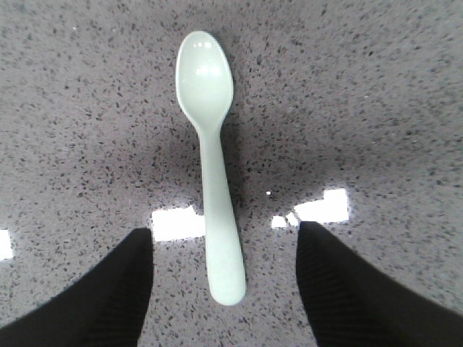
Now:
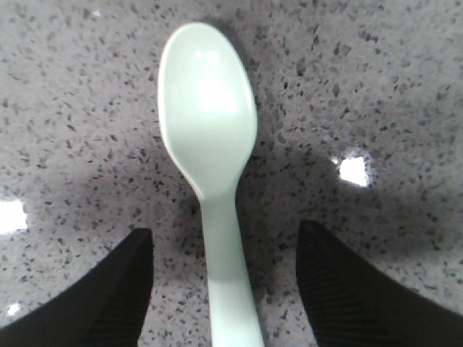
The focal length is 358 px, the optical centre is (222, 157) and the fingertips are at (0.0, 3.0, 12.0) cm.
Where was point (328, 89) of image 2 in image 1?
[275, 72]
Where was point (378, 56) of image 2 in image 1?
[302, 54]
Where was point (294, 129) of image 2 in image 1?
[256, 96]
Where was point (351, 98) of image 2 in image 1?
[288, 78]
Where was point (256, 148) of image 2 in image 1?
[233, 107]
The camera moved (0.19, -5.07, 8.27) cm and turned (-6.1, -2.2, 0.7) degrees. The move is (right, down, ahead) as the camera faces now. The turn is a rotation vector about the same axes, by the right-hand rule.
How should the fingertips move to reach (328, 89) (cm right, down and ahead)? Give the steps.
In image 1: (275, 72)
Lens distortion: small
With the camera's turn undone = (275, 72) rotated by (6.1, 2.2, -0.7) degrees = (290, 29)
Shift in y = 29 − 89 = -60 px
Pixels from centre = 29 − 157 = -128 px
Depth = (focal length × move down − pixels from centre × move ahead) / shift = (358 × (-5.07) − (-128) × 8.27) / (-60) = (-1815.06 − (-1058.56)) / (-60) = -756.5 / (-60) = 12.6 cm
Right of the camera = (x − centre x) × depth / focal length = (328 − 222) × 12.6 / 358 = 3.7 cm
Down from the camera = (y − centre y) × depth / focal length = (89 − 157) × 12.6 / 358 = -2.4 cm
From the fingertips = (right, down, depth) − fingertips = (3.7, -2.4, 12.6) − (0.0, 3.0, 12.0) = (3.7, -5.4, 0.6) cm
Is that point where the fingertips would close? no
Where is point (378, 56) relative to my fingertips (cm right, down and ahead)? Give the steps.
In image 1: (302, 54)
Lens distortion: small
With the camera's turn undone = (302, 54) rotated by (6.1, 2.2, -0.7) degrees = (318, 9)
Shift in x = 318 − 378 = -60 px
Pixels from centre = 318 − 222 = 96 px
Depth = (focal length × move right − pixels from centre × move ahead) / shift = (358 × 0.19 − 96 × 8.27) / (-60) = (68.02 − 793.92) / (-60) = -725.9 / (-60) = 12.1 cm
Right of the camera = (x − centre x) × depth / focal length = (378 − 222) × 12.1 / 358 = 5.3 cm
Down from the camera = (y − centre y) × depth / focal length = (56 − 157) × 12.1 / 358 = -3.4 cm
From the fingertips = (right, down, depth) − fingertips = (5.3, -3.4, 12.1) − (0.0, 3.0, 12.0) = (5.3, -6.4, 0.1) cm
Is that point where the fingertips would close? no
